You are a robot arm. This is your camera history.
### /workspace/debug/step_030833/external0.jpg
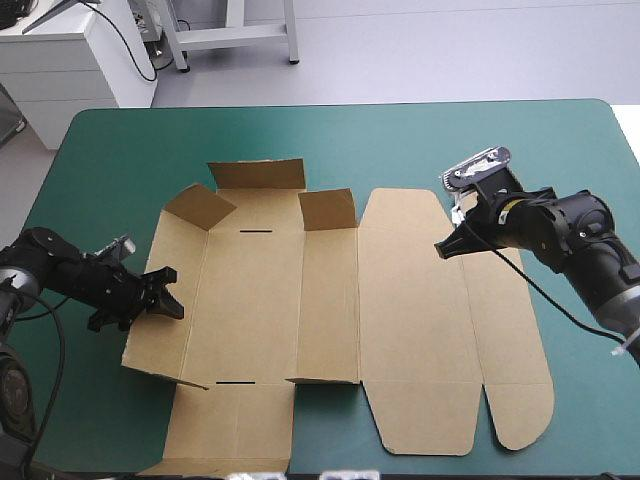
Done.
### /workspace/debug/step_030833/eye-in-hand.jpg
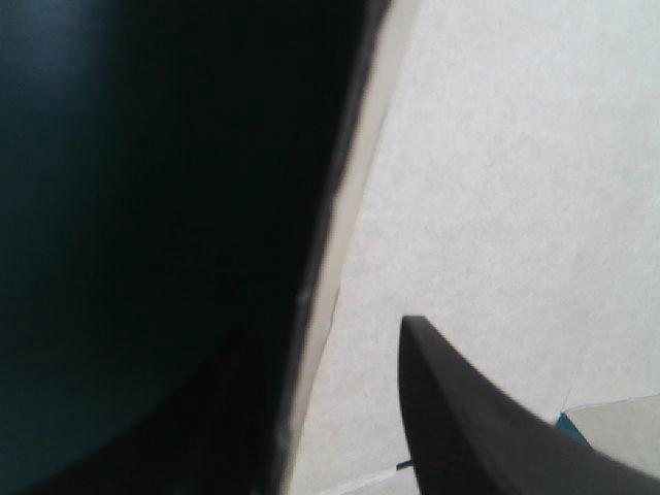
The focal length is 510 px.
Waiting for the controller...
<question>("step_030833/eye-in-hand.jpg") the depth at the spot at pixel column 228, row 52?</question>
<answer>11.5 cm</answer>
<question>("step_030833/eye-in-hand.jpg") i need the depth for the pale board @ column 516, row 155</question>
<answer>18.9 cm</answer>
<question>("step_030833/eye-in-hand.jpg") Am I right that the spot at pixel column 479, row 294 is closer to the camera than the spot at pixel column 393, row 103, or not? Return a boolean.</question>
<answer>false</answer>
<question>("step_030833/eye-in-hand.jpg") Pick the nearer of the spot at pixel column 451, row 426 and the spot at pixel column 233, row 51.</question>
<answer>the spot at pixel column 451, row 426</answer>
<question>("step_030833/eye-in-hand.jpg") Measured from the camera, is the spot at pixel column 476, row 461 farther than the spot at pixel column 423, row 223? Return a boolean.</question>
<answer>false</answer>
